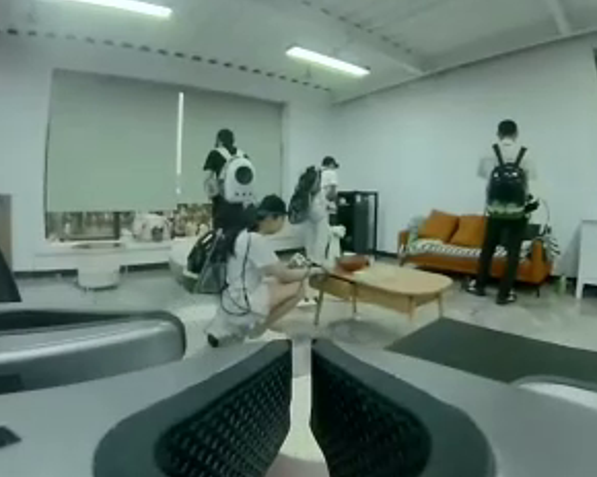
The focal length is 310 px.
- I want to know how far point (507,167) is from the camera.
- 7.2 feet
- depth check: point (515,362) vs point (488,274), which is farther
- point (488,274)
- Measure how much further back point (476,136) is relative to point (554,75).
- 2.8 feet
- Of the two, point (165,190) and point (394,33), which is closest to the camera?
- point (394,33)
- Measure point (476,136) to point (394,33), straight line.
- 5.3 feet
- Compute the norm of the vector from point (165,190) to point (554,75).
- 16.4 feet
